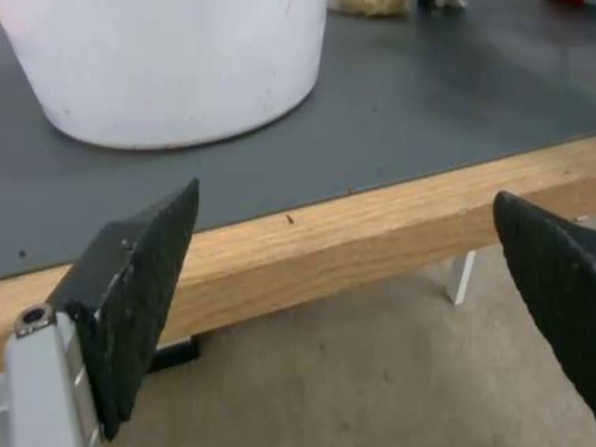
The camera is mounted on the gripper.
how far apart point column 462, row 131 and point column 304, row 259
Report lengths in inches. -> 4.9 inches
How far away does point column 392, row 244 sit from the point where this was shot? Report lengths in inches. -> 6.8 inches
Could you tell me how far apart point column 503, row 380 and point column 397, row 384 really are? Report lengths in inches. -> 11.1 inches
What's the straight distance from point column 301, row 432 over to point column 392, row 244? Report lengths in inches. -> 33.1 inches
I need to know: is point column 301, row 432 over 70 inches from the camera? (Y/N) -> N
what depth is point column 496, row 169 at
Report lengths in inches. -> 7.8 inches
Estimate depth: point column 397, row 384. Report lengths in inches. -> 39.4 inches
Point column 462, row 131 further away than point column 503, row 380? (Y/N) -> N
